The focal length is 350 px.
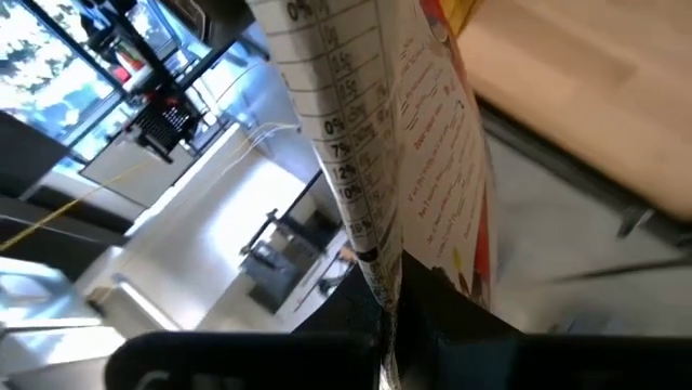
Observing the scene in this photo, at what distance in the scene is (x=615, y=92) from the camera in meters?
0.36

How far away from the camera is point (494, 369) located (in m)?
0.04

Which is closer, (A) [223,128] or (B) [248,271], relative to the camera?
(B) [248,271]

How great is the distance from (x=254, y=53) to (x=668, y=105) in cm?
297.0

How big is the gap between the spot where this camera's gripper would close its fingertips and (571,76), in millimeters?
387

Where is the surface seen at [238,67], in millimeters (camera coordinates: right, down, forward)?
(-1041, -1228, 3271)

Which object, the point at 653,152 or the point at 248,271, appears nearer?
the point at 653,152

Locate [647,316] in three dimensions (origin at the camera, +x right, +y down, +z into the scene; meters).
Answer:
(2.066, 0.818, 2.401)

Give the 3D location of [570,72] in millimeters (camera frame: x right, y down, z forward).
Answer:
(240, -137, 376)

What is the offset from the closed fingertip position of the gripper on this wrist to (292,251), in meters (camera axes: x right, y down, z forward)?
(-0.524, 0.461, 3.059)

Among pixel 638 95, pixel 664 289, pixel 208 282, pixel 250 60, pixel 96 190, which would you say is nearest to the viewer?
pixel 638 95

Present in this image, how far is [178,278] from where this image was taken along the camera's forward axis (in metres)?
4.16

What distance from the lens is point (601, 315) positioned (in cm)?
283.7

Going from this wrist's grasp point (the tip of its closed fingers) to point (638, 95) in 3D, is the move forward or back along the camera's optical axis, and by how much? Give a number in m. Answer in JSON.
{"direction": "forward", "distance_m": 0.240}

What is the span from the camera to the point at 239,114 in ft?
14.35

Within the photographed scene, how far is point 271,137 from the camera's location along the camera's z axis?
14.026ft

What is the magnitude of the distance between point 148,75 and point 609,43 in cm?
233.1

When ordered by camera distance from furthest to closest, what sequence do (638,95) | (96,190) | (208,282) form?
(208,282)
(96,190)
(638,95)

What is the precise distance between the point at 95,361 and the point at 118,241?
5.433ft

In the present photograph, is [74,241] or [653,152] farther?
[74,241]

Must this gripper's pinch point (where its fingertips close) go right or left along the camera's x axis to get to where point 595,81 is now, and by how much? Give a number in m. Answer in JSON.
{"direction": "right", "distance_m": 0.251}

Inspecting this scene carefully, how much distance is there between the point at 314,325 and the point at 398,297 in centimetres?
2.7

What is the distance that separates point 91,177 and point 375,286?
13.759 ft

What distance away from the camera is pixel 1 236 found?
3100mm

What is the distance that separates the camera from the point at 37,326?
2706 millimetres

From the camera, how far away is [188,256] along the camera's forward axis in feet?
14.02

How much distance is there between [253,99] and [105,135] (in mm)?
1500
